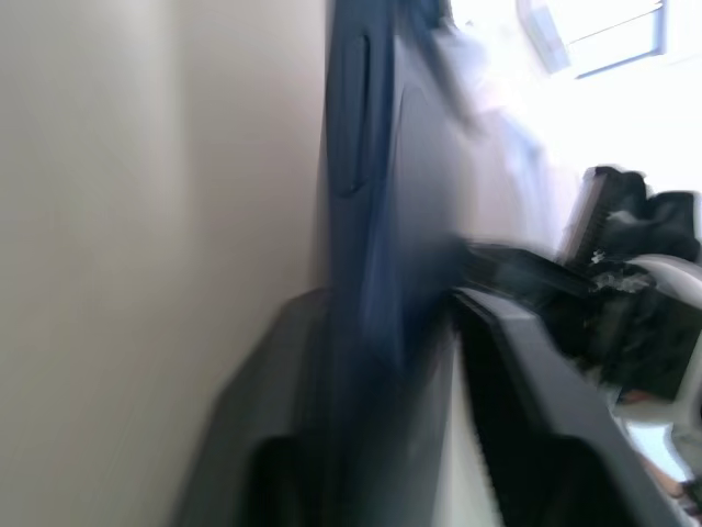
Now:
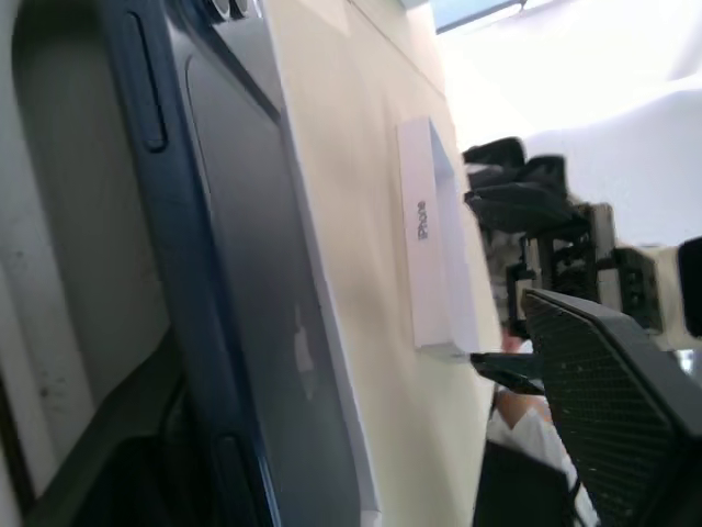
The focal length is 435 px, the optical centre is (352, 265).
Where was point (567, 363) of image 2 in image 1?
on the gripper
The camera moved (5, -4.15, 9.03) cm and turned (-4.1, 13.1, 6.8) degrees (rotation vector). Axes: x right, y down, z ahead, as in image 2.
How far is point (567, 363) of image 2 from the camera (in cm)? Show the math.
In image 1: it moves with the camera, so can't triangulate
Depth by eye ≈ 7.8 cm
